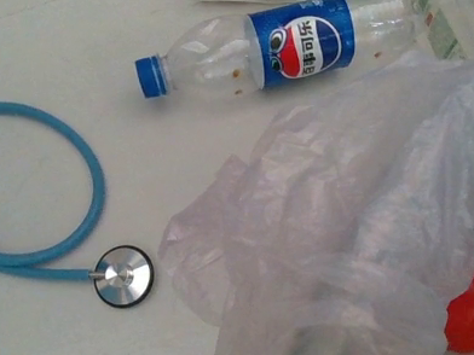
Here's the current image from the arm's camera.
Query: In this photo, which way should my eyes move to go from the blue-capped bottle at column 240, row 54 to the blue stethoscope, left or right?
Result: left
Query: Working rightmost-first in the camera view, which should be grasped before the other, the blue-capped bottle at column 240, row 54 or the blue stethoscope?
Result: the blue-capped bottle
